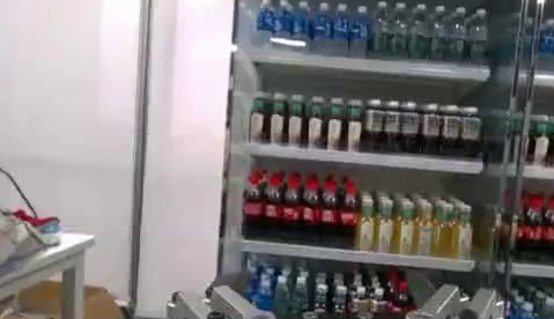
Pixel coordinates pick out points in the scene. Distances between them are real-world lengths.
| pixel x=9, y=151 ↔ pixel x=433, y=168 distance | 2.20 metres |
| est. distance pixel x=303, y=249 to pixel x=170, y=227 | 0.98 metres |
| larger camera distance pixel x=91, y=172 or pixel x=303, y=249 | pixel x=91, y=172 |
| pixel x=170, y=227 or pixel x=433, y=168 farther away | pixel x=170, y=227 |
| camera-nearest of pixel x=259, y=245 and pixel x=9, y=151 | pixel x=259, y=245 |
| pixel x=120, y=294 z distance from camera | 2.12 metres |
